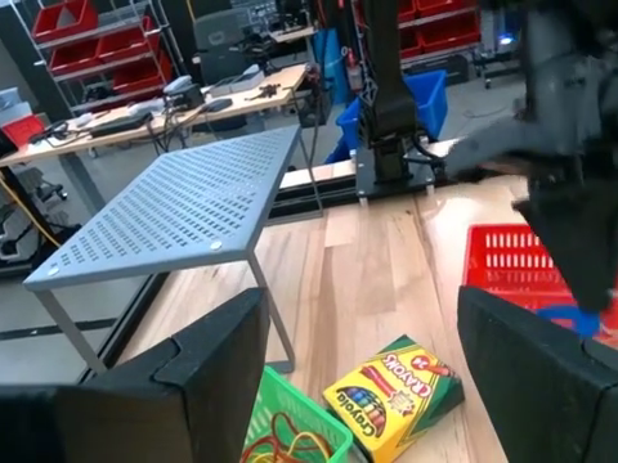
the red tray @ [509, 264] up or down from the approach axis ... down
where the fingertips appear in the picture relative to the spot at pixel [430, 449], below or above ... above
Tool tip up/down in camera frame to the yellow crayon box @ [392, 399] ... down
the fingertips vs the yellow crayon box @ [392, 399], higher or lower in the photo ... higher
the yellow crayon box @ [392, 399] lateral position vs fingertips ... right by 4 cm
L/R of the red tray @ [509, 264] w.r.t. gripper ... right
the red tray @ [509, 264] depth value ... 46 cm
